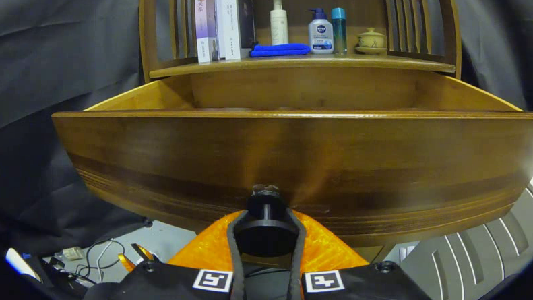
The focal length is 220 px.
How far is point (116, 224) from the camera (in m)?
0.79
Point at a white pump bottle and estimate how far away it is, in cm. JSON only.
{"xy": [277, 19], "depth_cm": 49.4}
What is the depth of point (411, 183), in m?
0.12
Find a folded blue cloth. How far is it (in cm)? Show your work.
Pixel: (279, 50)
Edges: (251, 51), (310, 48)
Span in pixels = sqrt((310 - 251)^2 + (51 - 48)^2) = 59 px
Actual span ≈ 13.4 cm
Distance = focal length * actual span / span in pixels = 220 * 13.4 / 59 = 50.0 cm
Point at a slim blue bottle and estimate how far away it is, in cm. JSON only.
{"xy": [339, 30], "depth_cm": 48.9}
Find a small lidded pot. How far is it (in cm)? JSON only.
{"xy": [370, 40], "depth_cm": 48.8}
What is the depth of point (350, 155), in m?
0.12
